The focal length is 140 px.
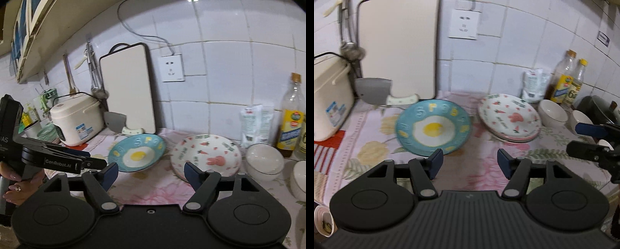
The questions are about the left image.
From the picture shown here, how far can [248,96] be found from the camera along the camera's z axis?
35.9 cm

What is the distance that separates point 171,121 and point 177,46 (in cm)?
30.2

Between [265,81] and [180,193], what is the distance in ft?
1.333

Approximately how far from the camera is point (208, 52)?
1.179 ft

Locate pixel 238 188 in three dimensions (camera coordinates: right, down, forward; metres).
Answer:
(0.050, 0.031, 0.066)

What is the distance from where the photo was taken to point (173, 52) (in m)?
0.422

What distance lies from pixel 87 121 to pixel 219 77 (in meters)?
0.589

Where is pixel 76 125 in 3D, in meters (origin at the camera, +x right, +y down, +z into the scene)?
(-0.340, -0.035, 0.594)

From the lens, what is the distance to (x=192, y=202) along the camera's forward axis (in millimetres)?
60

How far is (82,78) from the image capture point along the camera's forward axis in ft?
2.485

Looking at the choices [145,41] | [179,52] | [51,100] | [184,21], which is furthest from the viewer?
[51,100]

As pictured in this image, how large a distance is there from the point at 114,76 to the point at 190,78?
0.324 m

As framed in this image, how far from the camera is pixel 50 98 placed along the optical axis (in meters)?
1.042

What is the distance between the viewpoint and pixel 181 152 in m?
0.424

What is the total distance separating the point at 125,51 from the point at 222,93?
0.394m

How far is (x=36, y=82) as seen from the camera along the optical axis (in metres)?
1.225

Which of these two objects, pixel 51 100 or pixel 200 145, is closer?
pixel 200 145

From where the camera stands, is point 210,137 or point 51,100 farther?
point 51,100

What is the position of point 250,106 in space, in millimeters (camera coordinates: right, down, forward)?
(304, -83, 354)

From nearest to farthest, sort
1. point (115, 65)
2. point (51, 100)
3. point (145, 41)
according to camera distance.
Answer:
point (145, 41), point (115, 65), point (51, 100)

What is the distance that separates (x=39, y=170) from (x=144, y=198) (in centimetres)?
25.6

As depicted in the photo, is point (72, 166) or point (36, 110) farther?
point (36, 110)

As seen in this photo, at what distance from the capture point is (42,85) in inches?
47.44
